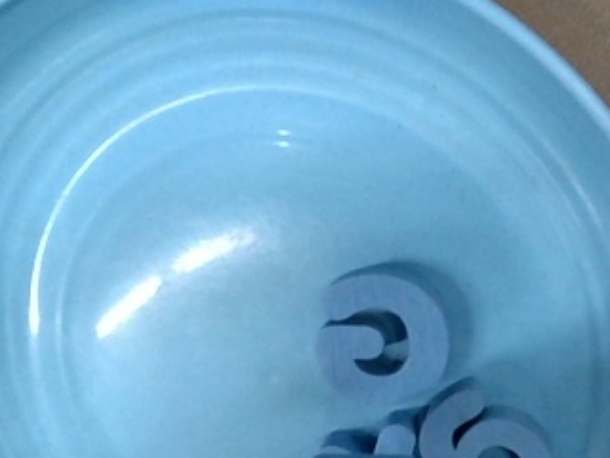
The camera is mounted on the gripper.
**Question:** In three-dimensional space, how far apart are the spot at [395, 184] and the spot at [389, 357]? A rough figure will do.
**Answer:** approx. 40 millimeters

**Question:** Estimate the distance that separates the spot at [172, 203] and the spot at [546, 23]. A rough figure will do.
**Answer:** approx. 95 millimeters

**Question:** Depth to the spot at [471, 111], please. A rough figure will do.
**Answer:** approx. 153 millimeters

**Question:** How far is the spot at [389, 357] from where the picture was taken? A rough figure will do.
**Answer:** approx. 169 millimeters

**Question:** Distance of the spot at [546, 23] from camera < 200 millimeters?
**Answer:** yep

**Question:** Distance of the spot at [387, 92] relative to the spot at [309, 151]? A rough figure will do.
**Answer:** approx. 23 millimeters

**Question:** Which one's further back, the spot at [387, 92] or the spot at [172, 203]?
**Answer:** the spot at [172, 203]

**Question:** What's the distance from my viewpoint to the spot at [309, 151]? A rough figure will do.
**Answer:** approx. 171 millimeters

